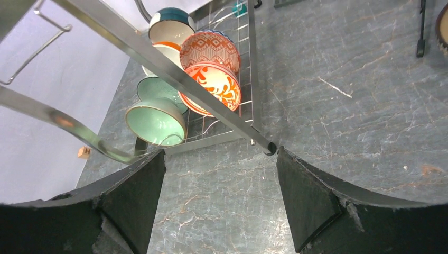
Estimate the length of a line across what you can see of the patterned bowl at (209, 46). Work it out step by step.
Real span ≈ 10.7 cm
Opposite edges: (181, 47), (238, 53)
Span in the image = √((238 − 181)² + (53 − 47)²) = 57 px
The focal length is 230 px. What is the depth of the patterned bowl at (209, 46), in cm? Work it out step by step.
Depth = focal length × real span / span in the image = 230 × 10.7 / 57 = 43.2 cm
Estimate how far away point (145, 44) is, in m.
0.19
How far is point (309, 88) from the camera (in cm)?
39.6
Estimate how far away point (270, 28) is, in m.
0.50
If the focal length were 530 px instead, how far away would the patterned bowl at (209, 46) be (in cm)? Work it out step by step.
Depth = focal length × real span / span in the image = 530 × 10.7 / 57 = 99.5 cm
